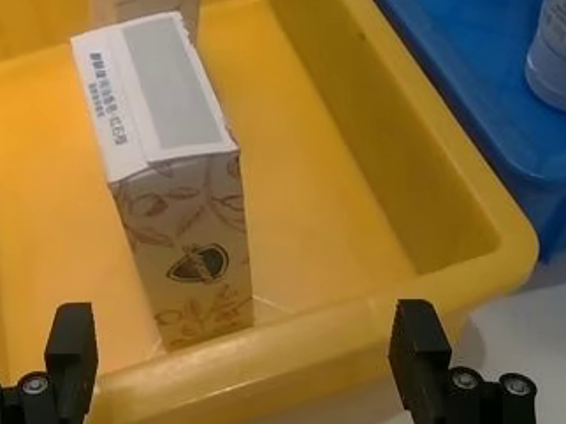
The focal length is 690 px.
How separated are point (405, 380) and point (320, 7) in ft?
0.58

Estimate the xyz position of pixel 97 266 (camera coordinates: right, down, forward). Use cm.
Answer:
(-7.5, 2.2, 27.5)

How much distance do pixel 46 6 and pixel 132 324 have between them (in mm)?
169

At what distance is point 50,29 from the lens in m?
0.34

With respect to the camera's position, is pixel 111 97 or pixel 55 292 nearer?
pixel 111 97

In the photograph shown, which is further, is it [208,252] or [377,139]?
[377,139]

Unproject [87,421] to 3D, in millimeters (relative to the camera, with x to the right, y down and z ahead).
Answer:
(-52, 55, 178)

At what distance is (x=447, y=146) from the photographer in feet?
0.72

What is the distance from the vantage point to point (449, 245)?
235 millimetres

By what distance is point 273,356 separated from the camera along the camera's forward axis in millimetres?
187

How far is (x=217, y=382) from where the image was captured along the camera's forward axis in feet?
0.60

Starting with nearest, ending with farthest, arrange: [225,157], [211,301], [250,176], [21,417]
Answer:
[21,417], [225,157], [211,301], [250,176]

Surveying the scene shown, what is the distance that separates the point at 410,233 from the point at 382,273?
0.02m

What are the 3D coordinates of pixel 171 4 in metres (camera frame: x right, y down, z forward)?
(-0.042, -0.078, 0.260)

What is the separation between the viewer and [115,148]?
0.575 ft

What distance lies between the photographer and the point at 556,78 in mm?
304

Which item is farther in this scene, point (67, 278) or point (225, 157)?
point (67, 278)

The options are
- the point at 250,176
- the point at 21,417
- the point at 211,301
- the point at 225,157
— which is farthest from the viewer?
the point at 250,176

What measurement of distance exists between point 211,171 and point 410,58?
97 millimetres

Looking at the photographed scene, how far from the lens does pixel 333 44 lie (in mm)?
286

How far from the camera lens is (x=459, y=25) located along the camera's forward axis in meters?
0.35

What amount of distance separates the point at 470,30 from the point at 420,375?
23.9 cm

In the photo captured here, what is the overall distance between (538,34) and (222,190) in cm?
19.0
